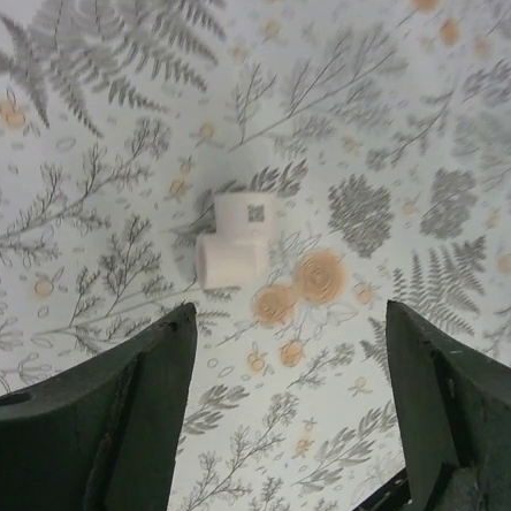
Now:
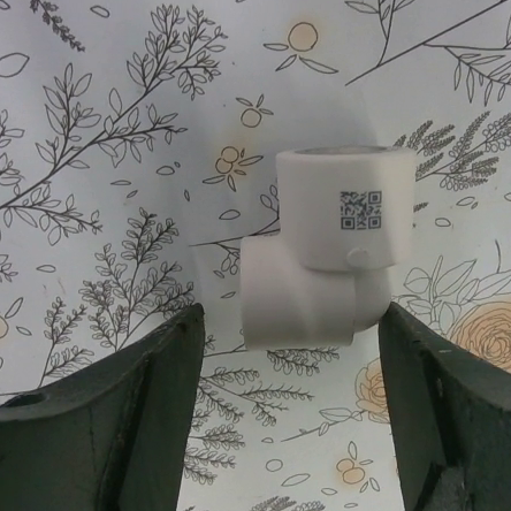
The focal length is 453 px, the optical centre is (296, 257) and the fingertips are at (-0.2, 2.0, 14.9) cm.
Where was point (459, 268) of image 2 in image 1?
[292, 236]
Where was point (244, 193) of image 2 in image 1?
[184, 204]
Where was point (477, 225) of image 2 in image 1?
[296, 214]
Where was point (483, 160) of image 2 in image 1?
[294, 184]
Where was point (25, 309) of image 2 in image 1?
[65, 275]
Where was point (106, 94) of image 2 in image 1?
[114, 158]
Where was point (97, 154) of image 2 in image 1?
[109, 187]
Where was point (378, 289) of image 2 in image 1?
[263, 251]
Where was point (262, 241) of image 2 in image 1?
[211, 234]
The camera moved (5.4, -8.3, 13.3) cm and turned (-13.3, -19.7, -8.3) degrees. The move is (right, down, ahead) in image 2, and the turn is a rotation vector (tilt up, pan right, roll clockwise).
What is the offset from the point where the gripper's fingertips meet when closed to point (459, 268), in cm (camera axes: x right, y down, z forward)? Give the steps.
Same point in image 1: (292, 236)
Lens distortion: small
Without the rotation = (292, 236) rotated by (13.3, 19.7, 8.3) degrees = (469, 134)
Shift in y = 134 - 268 = -134 px
Pixels from centre = 134 - 257 = -123 px
Depth = (focal length × move down - pixels from centre × move ahead) / shift = (453 × (-8.3) - (-123) × 13.3) / (-134) = (-3759.9 - (-1635.9)) / (-134) = -2124 / (-134) = 15.9 cm
Right of the camera = (x - centre x) × depth / focal length = (459 - 296) × 15.9 / 453 = 5.7 cm
Down from the camera = (y - centre y) × depth / focal length = (268 - 257) × 15.9 / 453 = 0.4 cm
From the fingertips = (right, down, depth) - fingertips = (5.7, 0.4, 15.9) - (-0.2, 2.0, 14.9) = (5.9, -1.6, 1.0) cm
Between the fingers? no
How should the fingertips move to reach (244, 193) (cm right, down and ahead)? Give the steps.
Same point in image 1: (184, 204)
Lens distortion: small
Without the rotation = (184, 204) rotated by (13.3, 19.7, 8.3) degrees = (357, 89)
Shift in x = 357 - 244 = 113 px
Pixels from centre = 357 - 296 = 61 px
Depth = (focal length × move right - pixels from centre × move ahead) / shift = (453 × 5.4 - 61 × 13.3) / 113 = (2446.2 - 811.3) / 113 = 1634.9 / 113 = 14.5 cm
Right of the camera = (x - centre x) × depth / focal length = (244 - 296) × 14.5 / 453 = -1.7 cm
Down from the camera = (y - centre y) × depth / focal length = (193 - 257) × 14.5 / 453 = -2.0 cm
From the fingertips = (right, down, depth) - fingertips = (-1.7, -2.0, 14.5) - (-0.2, 2.0, 14.9) = (-1.5, -4.0, -0.4) cm
Between the fingers? no
